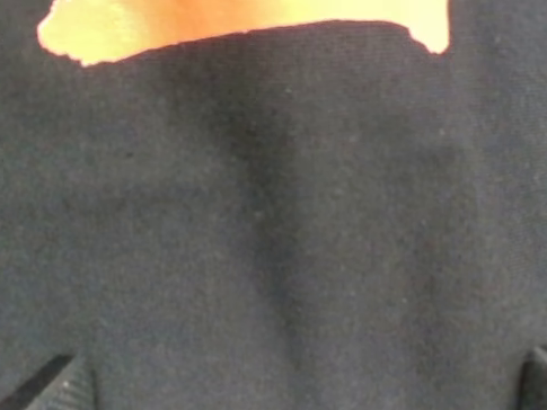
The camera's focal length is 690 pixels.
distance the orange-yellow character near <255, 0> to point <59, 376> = 73mm
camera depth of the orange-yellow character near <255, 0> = 126mm
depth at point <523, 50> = 133mm
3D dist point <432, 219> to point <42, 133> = 77mm
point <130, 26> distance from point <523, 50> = 75mm
